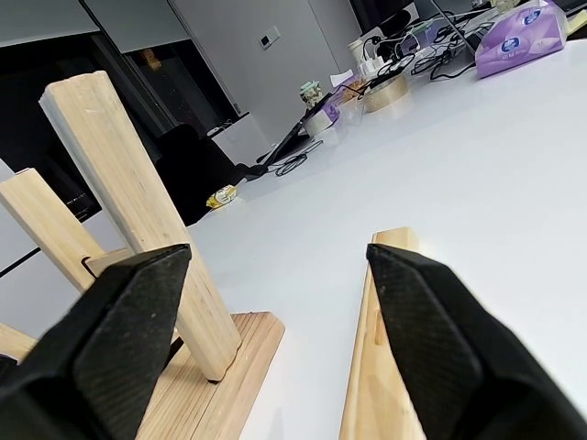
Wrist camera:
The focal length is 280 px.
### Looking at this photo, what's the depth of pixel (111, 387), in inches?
2.4 in

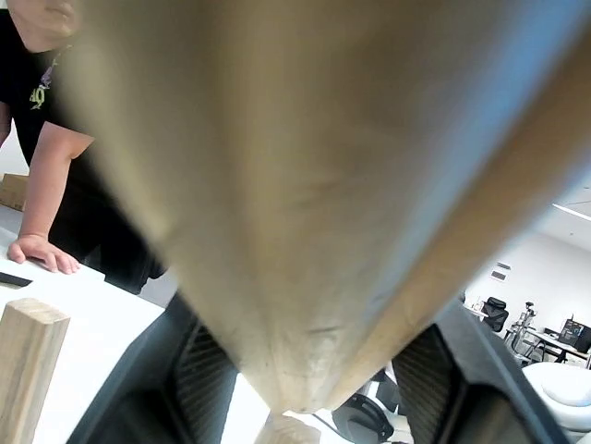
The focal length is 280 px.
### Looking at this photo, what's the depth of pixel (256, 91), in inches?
1.5 in

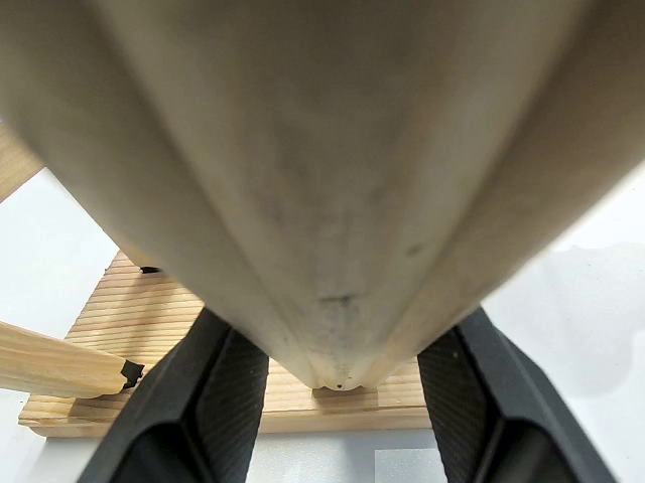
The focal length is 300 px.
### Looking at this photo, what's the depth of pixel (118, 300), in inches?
8.8 in

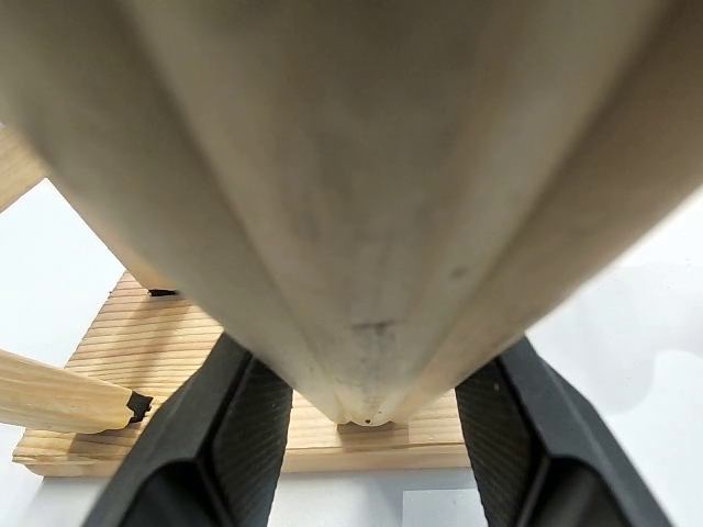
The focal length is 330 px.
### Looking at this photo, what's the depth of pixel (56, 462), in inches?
6.0 in

